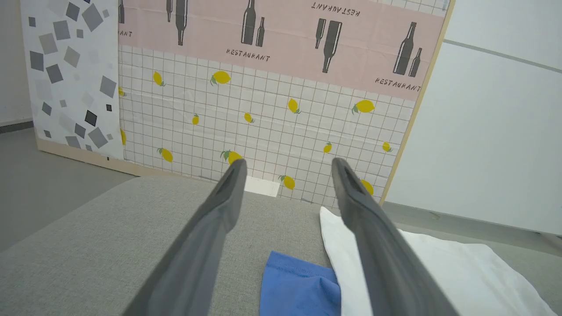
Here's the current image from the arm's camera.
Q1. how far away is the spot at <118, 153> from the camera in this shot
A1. 1.094 m

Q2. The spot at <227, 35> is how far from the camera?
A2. 0.853 m

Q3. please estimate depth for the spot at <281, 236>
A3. 0.368 m

